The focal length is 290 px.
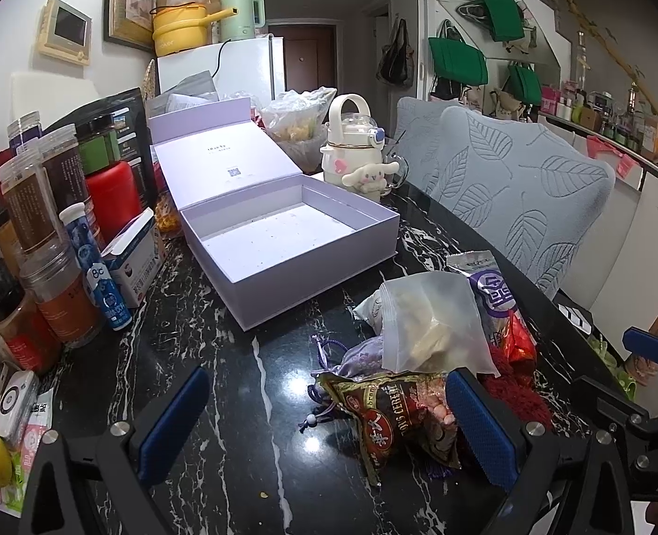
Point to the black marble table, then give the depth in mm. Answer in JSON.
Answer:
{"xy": [233, 435], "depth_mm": 180}

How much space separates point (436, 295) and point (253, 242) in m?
0.286

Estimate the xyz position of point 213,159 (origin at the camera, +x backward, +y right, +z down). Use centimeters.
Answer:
(-45.3, -20.2, -19.3)

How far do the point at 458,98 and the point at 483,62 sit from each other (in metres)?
0.371

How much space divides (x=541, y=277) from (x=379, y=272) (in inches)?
12.20

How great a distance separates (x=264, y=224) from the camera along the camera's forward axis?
445 mm

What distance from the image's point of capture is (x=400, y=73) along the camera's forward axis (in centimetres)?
185.5

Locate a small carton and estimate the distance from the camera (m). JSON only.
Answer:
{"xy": [136, 267], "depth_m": 0.294}

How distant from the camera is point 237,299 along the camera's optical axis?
0.246 metres

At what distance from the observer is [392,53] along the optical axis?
1844 millimetres

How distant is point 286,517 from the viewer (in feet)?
0.430

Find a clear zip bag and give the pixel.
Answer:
(429, 323)

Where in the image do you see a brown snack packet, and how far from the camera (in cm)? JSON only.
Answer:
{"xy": [392, 412], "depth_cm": 14.2}

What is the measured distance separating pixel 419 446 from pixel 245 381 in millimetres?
150

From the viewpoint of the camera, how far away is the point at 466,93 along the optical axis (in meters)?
1.656

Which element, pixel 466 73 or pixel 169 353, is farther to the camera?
pixel 466 73

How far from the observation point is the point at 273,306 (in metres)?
0.277

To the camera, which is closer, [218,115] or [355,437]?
[355,437]

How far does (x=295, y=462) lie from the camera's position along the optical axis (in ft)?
0.544

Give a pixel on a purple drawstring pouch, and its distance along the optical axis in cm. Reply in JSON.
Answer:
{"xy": [359, 358], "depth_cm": 17.4}

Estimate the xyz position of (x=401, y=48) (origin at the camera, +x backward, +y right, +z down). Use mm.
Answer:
(-1768, 590, -1782)

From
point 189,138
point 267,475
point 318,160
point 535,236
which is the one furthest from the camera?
point 318,160
